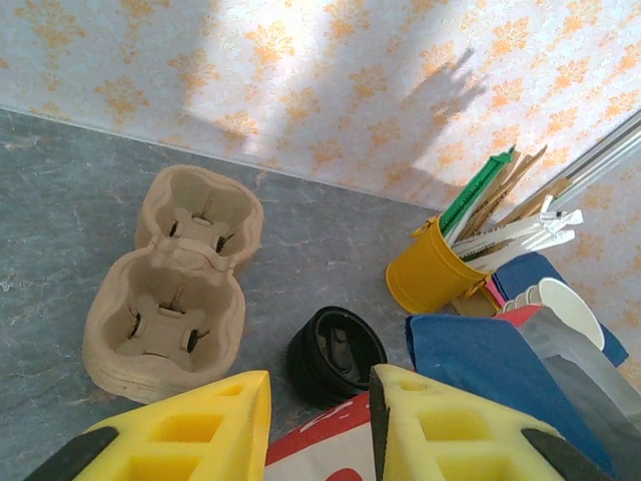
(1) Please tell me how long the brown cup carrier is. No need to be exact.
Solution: ~22 cm
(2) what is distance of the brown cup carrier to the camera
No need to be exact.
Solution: ~33 cm
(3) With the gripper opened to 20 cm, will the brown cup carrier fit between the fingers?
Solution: yes
